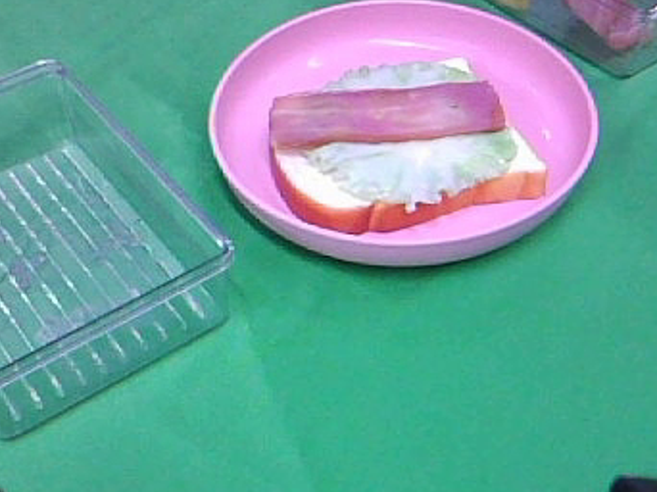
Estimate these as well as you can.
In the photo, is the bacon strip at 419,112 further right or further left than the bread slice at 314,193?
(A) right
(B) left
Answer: A
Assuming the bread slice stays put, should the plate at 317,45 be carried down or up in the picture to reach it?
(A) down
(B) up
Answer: A
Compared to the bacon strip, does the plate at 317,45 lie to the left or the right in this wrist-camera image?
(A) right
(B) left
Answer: B
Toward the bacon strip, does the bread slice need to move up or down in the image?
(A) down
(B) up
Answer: B
